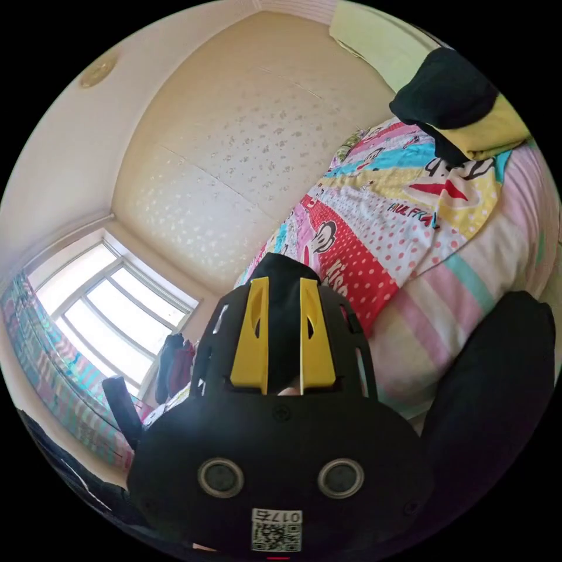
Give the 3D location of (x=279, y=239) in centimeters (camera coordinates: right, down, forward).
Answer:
(-1.1, -36.7, 124.0)

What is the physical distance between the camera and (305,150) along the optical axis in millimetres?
1271

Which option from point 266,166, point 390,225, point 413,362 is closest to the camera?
point 413,362

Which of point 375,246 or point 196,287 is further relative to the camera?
point 196,287

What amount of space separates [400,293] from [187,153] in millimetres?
2226

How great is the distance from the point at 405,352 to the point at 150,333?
2178 millimetres

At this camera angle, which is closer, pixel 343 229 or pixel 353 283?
pixel 353 283

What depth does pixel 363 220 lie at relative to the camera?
31.3 cm

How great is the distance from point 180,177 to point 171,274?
127.4 cm

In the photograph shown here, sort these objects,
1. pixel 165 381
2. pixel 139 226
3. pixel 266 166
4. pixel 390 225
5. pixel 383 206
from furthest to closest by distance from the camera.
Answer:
pixel 139 226, pixel 266 166, pixel 165 381, pixel 383 206, pixel 390 225

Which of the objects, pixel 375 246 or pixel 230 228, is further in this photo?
pixel 230 228

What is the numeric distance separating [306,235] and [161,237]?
7.117 ft

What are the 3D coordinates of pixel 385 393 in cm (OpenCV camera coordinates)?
(11.4, 11.6, 13.4)

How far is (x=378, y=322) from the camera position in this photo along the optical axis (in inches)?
6.12

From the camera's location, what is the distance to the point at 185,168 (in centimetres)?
139.2

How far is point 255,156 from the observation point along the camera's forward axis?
4.393 feet

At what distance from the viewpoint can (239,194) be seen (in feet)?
5.10

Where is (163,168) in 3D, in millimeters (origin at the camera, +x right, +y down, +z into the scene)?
(-1421, -1427, 1362)

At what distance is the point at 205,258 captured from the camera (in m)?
2.00

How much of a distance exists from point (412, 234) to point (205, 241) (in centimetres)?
209.4

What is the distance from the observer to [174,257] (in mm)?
2016

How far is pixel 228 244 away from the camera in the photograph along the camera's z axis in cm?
188.6

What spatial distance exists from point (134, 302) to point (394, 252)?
95.02 inches
